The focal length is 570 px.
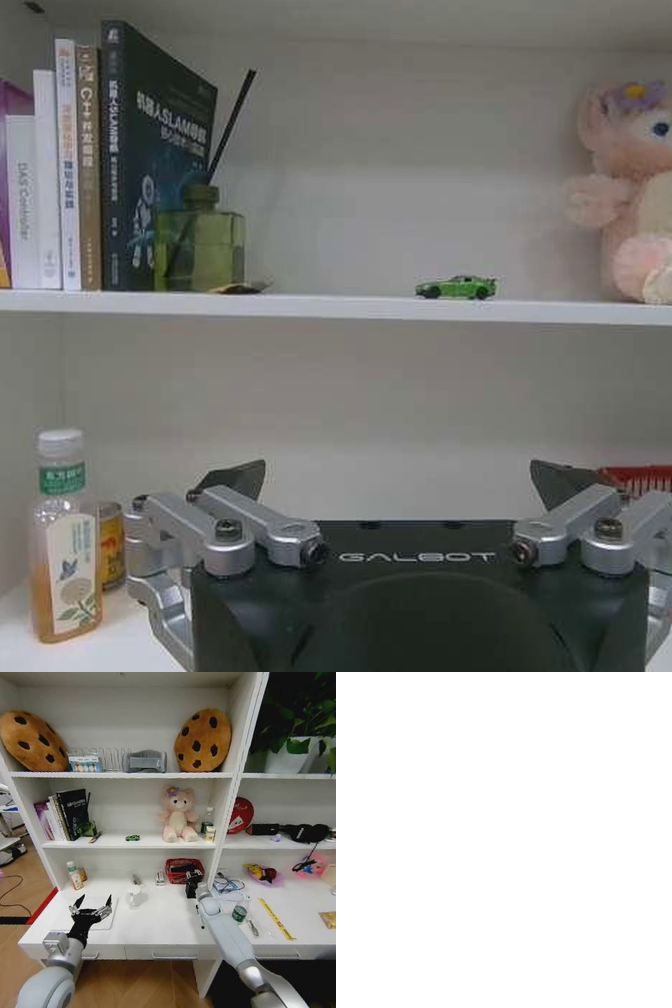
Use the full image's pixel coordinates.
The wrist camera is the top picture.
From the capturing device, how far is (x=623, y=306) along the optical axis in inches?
20.00

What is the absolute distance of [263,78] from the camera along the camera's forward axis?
2.402 feet

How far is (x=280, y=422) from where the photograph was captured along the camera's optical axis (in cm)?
77.3

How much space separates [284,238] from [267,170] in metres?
0.090

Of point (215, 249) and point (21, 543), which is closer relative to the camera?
point (215, 249)

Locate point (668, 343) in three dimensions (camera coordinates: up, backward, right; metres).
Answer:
(-0.011, -0.748, 0.454)

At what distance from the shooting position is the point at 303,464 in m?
0.777

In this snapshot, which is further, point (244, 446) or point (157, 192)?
point (244, 446)

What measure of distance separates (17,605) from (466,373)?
59.1 centimetres

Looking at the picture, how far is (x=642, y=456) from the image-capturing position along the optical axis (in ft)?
2.504

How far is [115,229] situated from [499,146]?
48.0 cm

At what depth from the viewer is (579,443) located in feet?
2.505

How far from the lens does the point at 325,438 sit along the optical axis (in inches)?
30.41

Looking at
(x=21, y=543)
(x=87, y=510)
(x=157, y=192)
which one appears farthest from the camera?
(x=21, y=543)

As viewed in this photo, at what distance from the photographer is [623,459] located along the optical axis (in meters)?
0.764

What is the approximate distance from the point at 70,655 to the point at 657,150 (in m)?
0.811

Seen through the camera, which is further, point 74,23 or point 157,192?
point 74,23

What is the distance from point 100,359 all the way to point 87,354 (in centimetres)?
1.9

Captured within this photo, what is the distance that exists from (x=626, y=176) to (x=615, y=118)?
72 millimetres

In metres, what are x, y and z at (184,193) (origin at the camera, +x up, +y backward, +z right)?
(0.155, -0.633, -0.166)

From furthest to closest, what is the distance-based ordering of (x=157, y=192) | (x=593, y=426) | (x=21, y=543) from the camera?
(x=593, y=426) → (x=21, y=543) → (x=157, y=192)

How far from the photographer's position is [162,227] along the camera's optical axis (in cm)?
63.4

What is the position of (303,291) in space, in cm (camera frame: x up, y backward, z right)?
(5.8, -75.5, -4.2)
